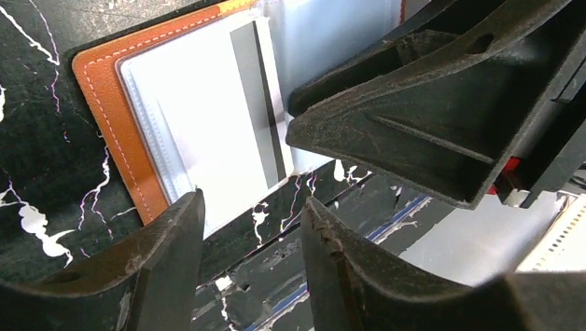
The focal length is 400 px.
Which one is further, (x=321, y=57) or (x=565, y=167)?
(x=321, y=57)

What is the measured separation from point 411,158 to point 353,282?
0.111m

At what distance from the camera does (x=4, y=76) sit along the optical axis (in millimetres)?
117

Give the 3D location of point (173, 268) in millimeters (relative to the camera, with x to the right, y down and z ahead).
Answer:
(-27, 23, 90)

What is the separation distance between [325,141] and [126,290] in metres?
0.120

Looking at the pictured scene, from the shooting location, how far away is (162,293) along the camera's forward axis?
8.0 cm

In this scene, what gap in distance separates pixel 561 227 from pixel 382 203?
0.651 m

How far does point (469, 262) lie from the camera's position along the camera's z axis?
57.1 centimetres

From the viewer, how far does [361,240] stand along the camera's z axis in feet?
0.326

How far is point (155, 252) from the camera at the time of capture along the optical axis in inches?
3.33

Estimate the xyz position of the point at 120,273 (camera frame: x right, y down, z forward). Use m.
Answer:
(-0.032, 0.020, 0.072)

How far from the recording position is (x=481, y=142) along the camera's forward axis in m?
0.159

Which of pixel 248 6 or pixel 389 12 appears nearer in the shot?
pixel 248 6

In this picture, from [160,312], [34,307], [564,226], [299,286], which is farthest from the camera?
[564,226]

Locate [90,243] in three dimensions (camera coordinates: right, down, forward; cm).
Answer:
(-8.6, 3.3, 16.5)

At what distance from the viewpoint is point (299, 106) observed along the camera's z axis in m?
0.189

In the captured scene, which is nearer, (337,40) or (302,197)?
(337,40)

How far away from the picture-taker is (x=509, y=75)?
0.475 ft

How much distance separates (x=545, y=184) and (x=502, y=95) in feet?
0.127

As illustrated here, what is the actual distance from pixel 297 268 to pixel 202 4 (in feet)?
0.646

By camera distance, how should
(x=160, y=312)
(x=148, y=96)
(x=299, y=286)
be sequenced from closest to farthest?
(x=160, y=312), (x=148, y=96), (x=299, y=286)

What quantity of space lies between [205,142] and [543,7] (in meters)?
0.124

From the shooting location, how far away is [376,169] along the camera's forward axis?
0.569 feet
